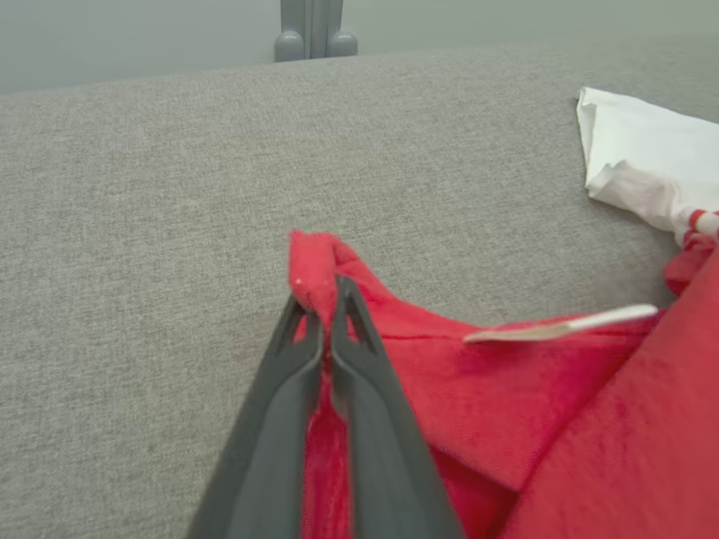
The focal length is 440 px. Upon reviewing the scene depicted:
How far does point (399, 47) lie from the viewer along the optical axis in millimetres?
601

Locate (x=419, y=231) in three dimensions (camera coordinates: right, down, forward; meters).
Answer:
(0.025, -0.016, 0.184)

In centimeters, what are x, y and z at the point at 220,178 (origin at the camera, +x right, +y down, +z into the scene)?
(-6.3, -4.2, 19.2)

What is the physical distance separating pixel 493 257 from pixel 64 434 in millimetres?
165

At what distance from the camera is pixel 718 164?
0.231 metres

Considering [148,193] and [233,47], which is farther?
[233,47]

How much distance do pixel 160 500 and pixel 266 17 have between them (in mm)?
555

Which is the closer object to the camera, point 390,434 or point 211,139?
point 390,434

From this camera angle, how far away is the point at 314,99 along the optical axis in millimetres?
244

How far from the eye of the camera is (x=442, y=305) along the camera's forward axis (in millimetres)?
164

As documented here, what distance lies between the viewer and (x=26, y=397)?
0.125 m

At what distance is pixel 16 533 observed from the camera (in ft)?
0.346

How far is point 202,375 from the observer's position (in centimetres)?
13.7

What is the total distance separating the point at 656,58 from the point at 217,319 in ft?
1.182

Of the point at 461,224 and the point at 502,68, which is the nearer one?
the point at 461,224

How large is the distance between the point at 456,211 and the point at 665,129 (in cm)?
14.1

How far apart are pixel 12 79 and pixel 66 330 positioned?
51.3 centimetres

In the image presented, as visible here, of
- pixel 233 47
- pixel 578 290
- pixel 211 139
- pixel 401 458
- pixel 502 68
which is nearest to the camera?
pixel 401 458

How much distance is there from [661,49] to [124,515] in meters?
0.441

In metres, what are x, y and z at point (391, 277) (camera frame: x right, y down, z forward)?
(0.012, 0.003, 0.168)

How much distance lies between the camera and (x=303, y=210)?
0.184 m

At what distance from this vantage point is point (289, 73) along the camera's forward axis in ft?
0.879

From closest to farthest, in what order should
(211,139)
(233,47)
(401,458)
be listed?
(401,458), (211,139), (233,47)
